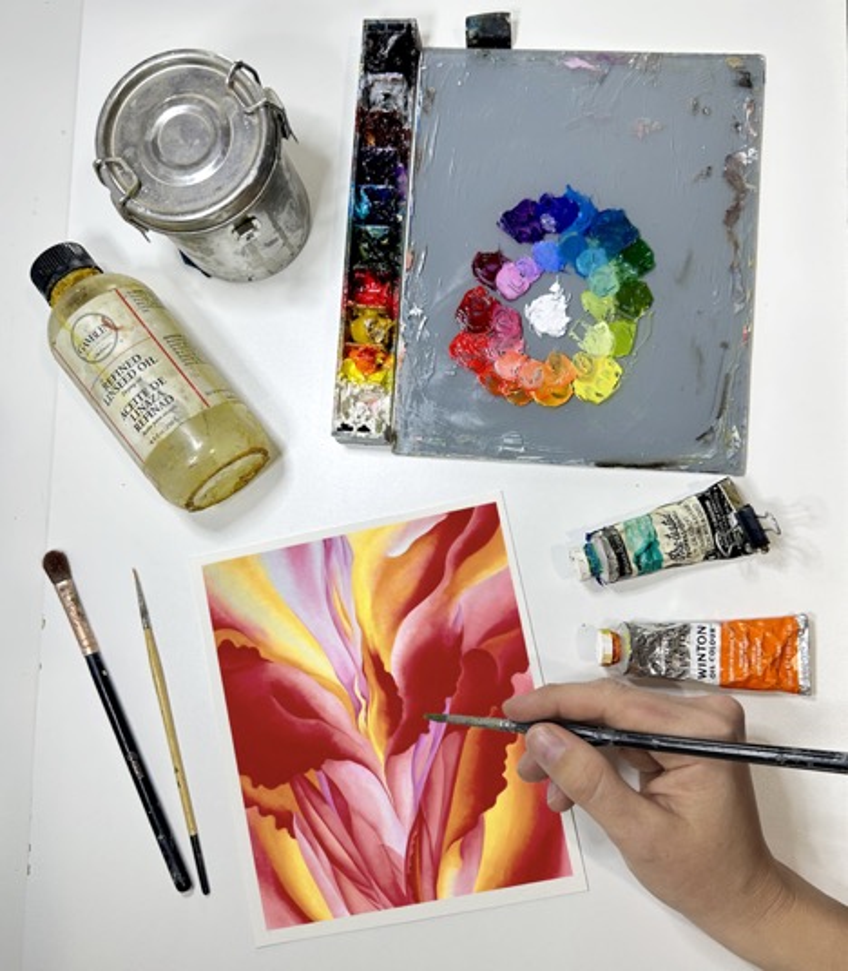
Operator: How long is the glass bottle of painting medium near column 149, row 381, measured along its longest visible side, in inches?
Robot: Estimated 5.3 in.
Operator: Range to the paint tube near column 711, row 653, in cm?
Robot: Roughly 68.7 cm.
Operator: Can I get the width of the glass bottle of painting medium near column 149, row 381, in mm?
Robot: 51 mm
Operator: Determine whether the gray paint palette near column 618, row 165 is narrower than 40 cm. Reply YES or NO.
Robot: YES
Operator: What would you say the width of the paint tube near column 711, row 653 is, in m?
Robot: Best guess: 0.028 m.
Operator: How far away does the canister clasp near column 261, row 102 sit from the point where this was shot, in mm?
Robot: Estimated at 644 mm.
